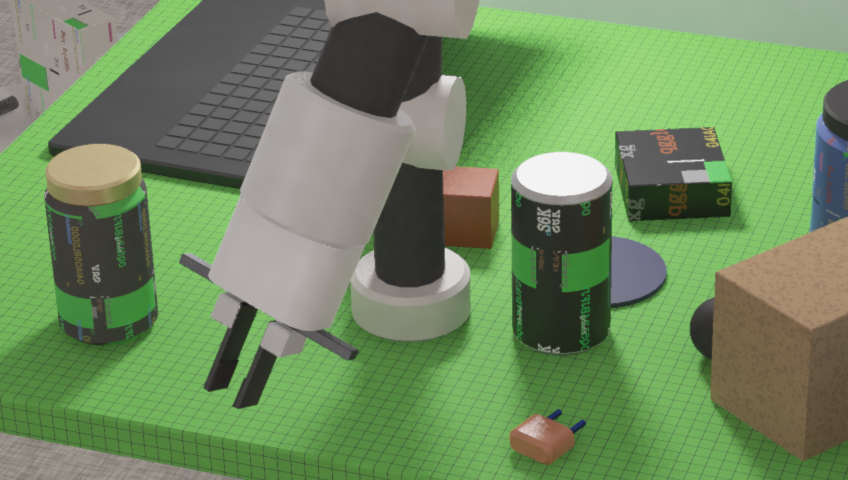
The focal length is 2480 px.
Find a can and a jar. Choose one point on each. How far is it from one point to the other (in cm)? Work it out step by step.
Can: at (561, 253), depth ≈ 160.3 cm
Jar: at (100, 244), depth ≈ 162.7 cm
Offset across the image ≈ 30.1 cm
Depth offset = 162.7 - 160.3 = 2.4 cm
Straight-line distance = √(offset across the image² + depth offset²) = √(30.1² + 2.4²) = 30.2 cm
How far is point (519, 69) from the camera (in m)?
2.02
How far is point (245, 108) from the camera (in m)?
1.94
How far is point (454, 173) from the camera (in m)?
1.78
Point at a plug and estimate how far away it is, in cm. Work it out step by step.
Position in the image: (543, 437)
Edges: (521, 423), (572, 446)
Size in pixels = √((572 - 521)² + (446 - 423)²) = 56 px
Actual size ≈ 3.5 cm
Distance from the camera = focal length · actual size / size in pixels = 2480 · 3.5 / 56 = 155.0 cm
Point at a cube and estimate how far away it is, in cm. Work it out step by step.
Position in the image: (471, 206)
Edges: (471, 167), (471, 247)
Size in pixels = 247 - 167 = 80 px
Actual size ≈ 5.8 cm
Distance from the camera = focal length · actual size / size in pixels = 2480 · 5.8 / 80 = 179.8 cm
